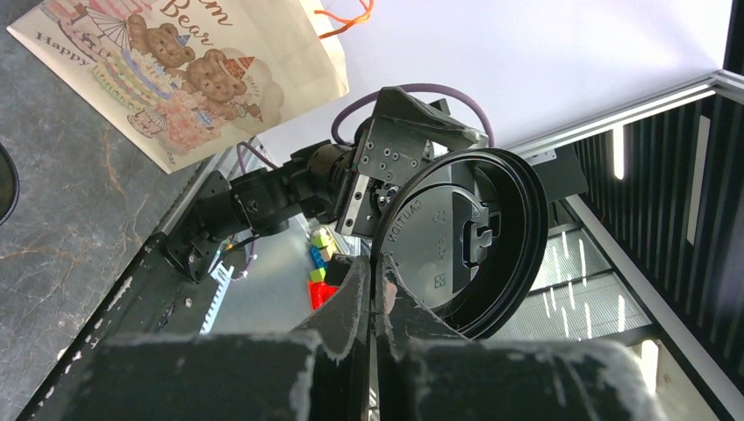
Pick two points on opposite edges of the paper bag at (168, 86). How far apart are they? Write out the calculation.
Real span: about 30.3 cm
Edges: (71, 86), (347, 86)
Apparent span = 347 - 71 = 276 px
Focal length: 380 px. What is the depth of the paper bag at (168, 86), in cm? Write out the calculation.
Depth = focal length * real span / apparent span = 380 * 30.3 / 276 = 41.7 cm
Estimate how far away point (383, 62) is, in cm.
72.8
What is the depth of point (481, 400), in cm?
3.0
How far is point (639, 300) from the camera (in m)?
3.826
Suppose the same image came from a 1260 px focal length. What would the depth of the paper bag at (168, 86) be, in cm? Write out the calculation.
Depth = focal length * real span / apparent span = 1260 * 30.3 / 276 = 138.3 cm
